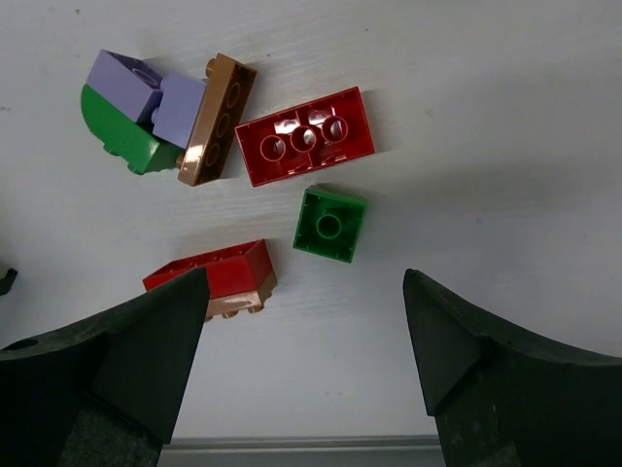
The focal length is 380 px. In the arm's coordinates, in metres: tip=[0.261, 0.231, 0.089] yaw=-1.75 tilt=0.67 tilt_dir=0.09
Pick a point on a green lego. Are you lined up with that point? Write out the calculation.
Green lego: at (331, 218)
Going straight down, the gripper lands at: (330, 244)
Error right in the picture ≈ 0.000 m
Error up in the picture ≈ 0.013 m
Picture right, in the arm's axes = (cos(yaw), sin(yaw)) = (cos(-1.75), sin(-1.75)) = (-0.178, -0.984)
Picture up, in the arm's axes = (-sin(yaw), cos(yaw)) = (0.984, -0.178)
Move = error right × picture right + error up × picture up = 0.000 × (-0.178, -0.984) + 0.013 × (0.984, -0.178) = (0.013, -0.002) m
New position = tip + move = (0.261, 0.231) + (0.013, -0.002) = (0.274, 0.229) m
Length of the move = √(0.013² + (-0.002)²) = 0.013 m
Lined up (within 0.02 m)? 0.013 < 0.02, so yes
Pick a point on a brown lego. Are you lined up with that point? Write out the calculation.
Brown lego: at (231, 78)
Going straight down, the gripper lands at: (330, 244)
Error right in the picture ≈ -0.044 m
Error up in the picture ≈ 0.081 m
Picture right, in the arm's axes = (cos(yaw), sin(yaw)) = (cos(-1.75), sin(-1.75)) = (-0.178, -0.984)
Picture up, in the arm's axes = (-sin(yaw), cos(yaw)) = (0.984, -0.178)
Move = error right × picture right + error up × picture up = -0.044 × (-0.178, -0.984) + 0.081 × (0.984, -0.178) = (0.088, 0.029) m
New position = tip + move = (0.261, 0.231) + (0.088, 0.029) = (0.349, 0.260) m
Length of the move = √(0.088² + 0.029²) = 0.093 m
Lined up (within 0.02 m)? 0.093 ≥ 0.02, so no
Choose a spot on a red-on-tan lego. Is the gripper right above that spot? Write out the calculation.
Red-on-tan lego: at (240, 272)
Going straight down, the gripper lands at: (330, 244)
Error right in the picture ≈ -0.045 m
Error up in the picture ≈ -0.014 m
Picture right, in the arm's axes = (cos(yaw), sin(yaw)) = (cos(-1.75), sin(-1.75)) = (-0.178, -0.984)
Picture up, in the arm's axes = (-sin(yaw), cos(yaw)) = (0.984, -0.178)
Move = error right × picture right + error up × picture up = -0.045 × (-0.178, -0.984) + (-0.014) × (0.984, -0.178) = (-0.006, 0.047) m
New position = tip + move = (0.261, 0.231) + (-0.006, 0.047) = (0.255, 0.278) m
Length of the move = √((-0.006)² + 0.047²) = 0.047 m
Lined up (within 0.02 m)? 0.047 ≥ 0.02, so no
